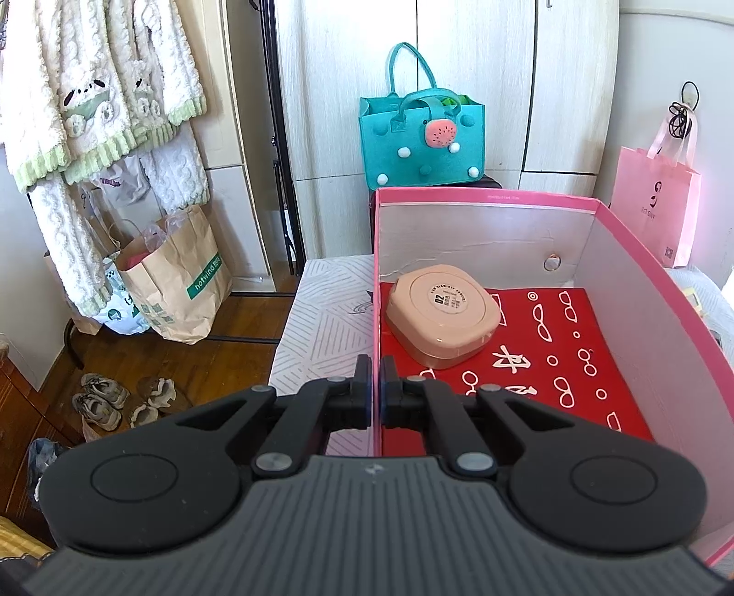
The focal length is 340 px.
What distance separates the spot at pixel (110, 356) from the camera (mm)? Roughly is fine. Approx. 1050 millimeters
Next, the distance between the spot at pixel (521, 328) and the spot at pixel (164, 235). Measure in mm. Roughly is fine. Approx. 952 millimeters
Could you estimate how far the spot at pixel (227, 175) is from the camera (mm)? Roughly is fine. Approx. 1019 millimeters
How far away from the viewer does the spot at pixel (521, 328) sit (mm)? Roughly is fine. Approx. 261 millimeters
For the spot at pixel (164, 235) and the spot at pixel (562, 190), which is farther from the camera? The spot at pixel (562, 190)
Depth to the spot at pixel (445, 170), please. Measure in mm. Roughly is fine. Approx. 793 millimeters
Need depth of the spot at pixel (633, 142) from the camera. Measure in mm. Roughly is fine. Approx. 824 millimeters
